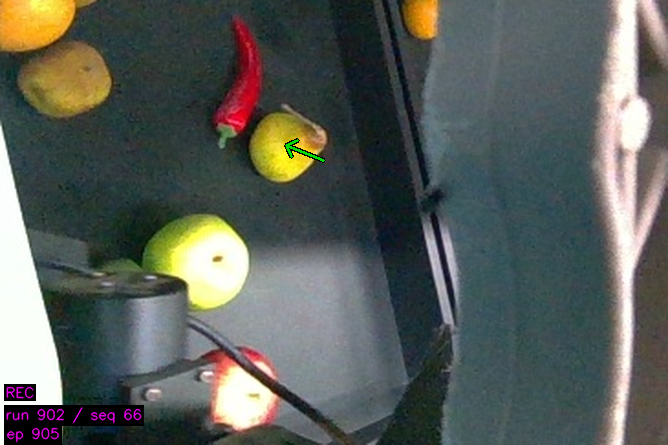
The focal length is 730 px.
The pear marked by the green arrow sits 729 mm from the camera.
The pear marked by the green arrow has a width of 68 mm.
